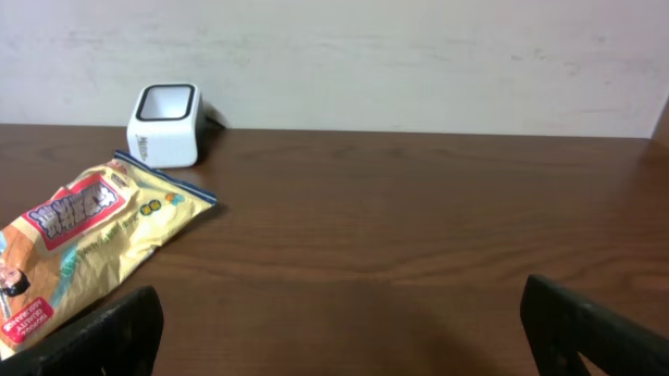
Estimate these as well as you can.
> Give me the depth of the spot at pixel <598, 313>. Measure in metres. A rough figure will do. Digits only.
0.07
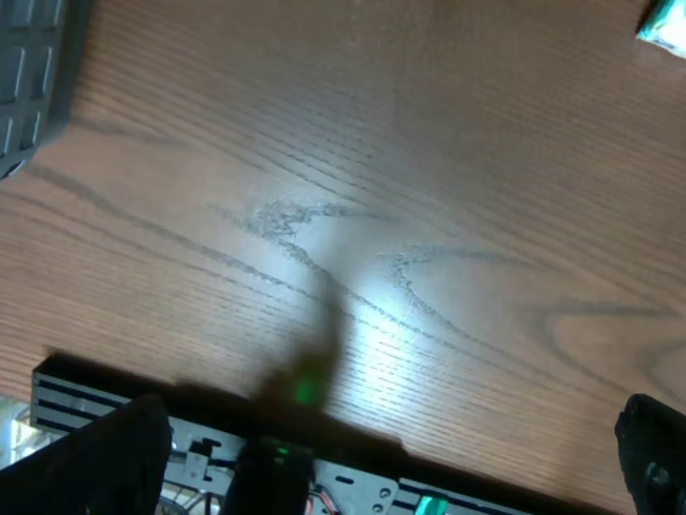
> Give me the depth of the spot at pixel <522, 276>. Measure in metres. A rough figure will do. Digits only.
0.32
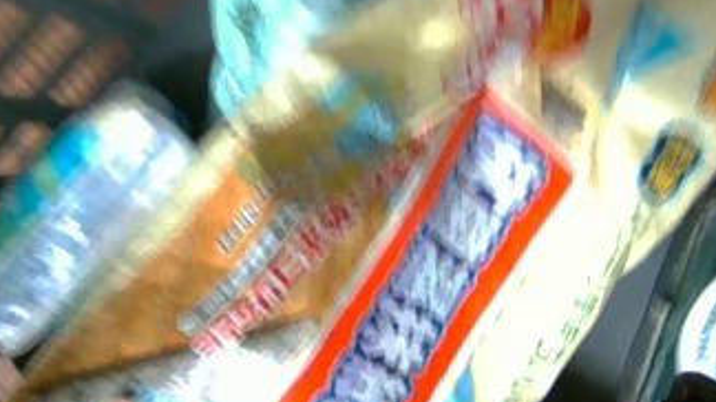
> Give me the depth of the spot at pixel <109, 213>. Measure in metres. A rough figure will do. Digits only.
0.19
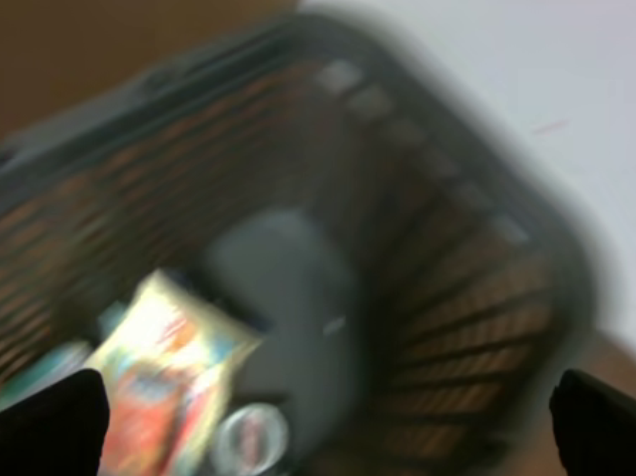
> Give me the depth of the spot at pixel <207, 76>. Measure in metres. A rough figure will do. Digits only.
0.31
